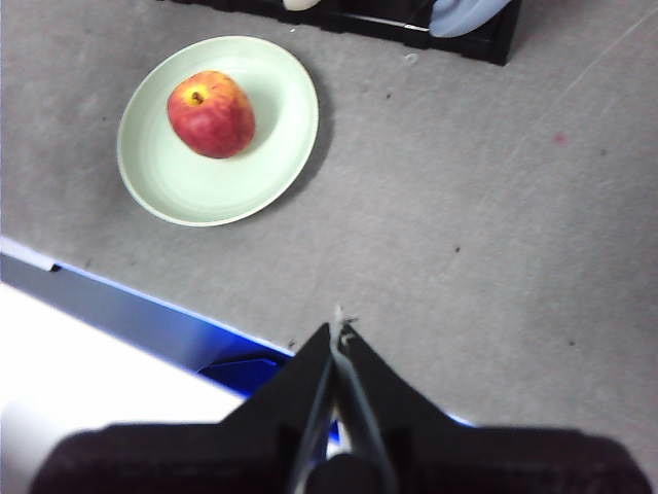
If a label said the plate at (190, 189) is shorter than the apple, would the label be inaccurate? yes
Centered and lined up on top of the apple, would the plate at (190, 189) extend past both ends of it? yes
